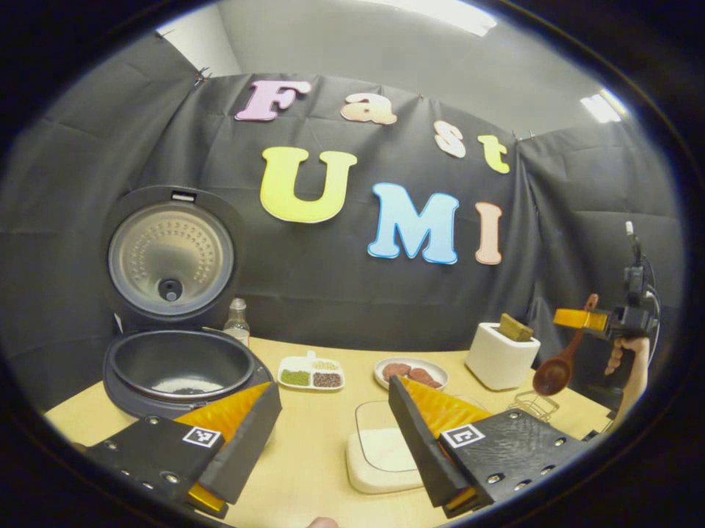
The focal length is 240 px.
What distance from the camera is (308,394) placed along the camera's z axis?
0.46 metres

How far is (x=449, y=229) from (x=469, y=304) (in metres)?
0.38

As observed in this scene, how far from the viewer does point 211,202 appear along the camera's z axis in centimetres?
29.2

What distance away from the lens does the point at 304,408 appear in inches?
15.84

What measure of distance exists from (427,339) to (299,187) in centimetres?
85.1

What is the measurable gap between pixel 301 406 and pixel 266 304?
0.46m

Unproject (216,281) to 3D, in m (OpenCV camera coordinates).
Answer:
(-0.239, 0.035, 0.362)

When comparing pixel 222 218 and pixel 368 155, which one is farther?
pixel 368 155

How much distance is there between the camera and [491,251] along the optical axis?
3.056ft

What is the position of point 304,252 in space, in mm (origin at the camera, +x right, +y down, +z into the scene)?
(-166, -45, 800)

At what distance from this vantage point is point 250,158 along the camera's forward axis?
2.519 feet

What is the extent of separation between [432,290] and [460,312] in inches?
7.35

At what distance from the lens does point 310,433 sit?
1.048 feet

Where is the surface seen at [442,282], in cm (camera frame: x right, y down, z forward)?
(36.2, 8.3, 89.1)

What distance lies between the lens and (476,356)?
2.014 ft

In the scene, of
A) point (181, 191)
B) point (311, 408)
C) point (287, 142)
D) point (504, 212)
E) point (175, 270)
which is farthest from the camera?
point (504, 212)

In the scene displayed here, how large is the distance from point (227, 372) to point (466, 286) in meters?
0.92

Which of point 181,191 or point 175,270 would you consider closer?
point 181,191

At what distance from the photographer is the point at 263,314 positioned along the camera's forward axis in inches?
30.55

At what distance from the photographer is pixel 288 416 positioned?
0.36 metres

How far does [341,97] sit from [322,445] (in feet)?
4.39

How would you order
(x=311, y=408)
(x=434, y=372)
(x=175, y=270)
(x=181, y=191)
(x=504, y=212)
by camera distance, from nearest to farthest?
(x=181, y=191) < (x=175, y=270) < (x=311, y=408) < (x=434, y=372) < (x=504, y=212)

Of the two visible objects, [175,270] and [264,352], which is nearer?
[175,270]
